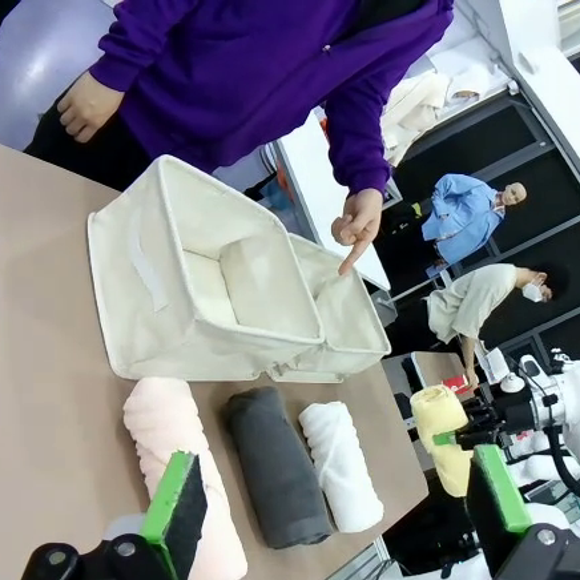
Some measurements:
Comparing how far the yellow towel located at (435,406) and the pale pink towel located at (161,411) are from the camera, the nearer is the pale pink towel.
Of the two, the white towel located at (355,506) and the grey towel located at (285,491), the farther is the white towel.
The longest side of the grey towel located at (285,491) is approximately 20.1 cm.
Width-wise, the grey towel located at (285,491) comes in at 8.6 cm.
